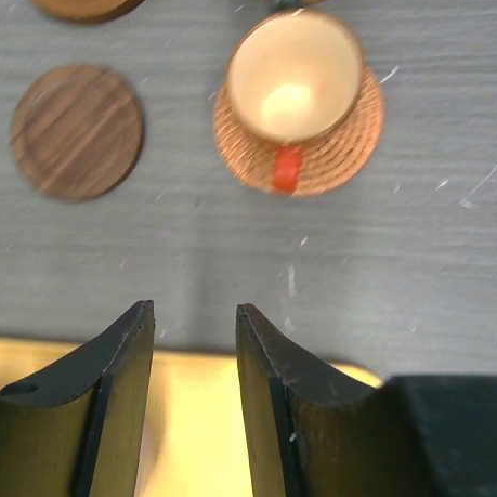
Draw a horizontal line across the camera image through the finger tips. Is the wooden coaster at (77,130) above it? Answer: yes
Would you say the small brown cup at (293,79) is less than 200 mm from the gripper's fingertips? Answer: yes
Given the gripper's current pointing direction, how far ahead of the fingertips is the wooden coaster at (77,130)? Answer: 156 mm
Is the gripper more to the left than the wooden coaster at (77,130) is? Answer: no
